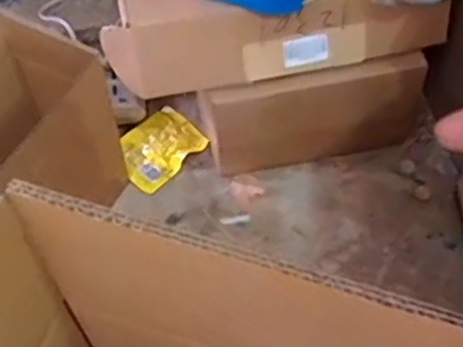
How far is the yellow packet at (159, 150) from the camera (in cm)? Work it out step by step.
Edges: (128, 178), (192, 123)
Real size ≈ 11.0 cm
Apparent size = √((192 - 128)² + (178 - 123)²) = 84 px
Focal length ≈ 680 px
Depth = focal length × real size / apparent size = 680 × 11.0 / 84 = 89.0 cm
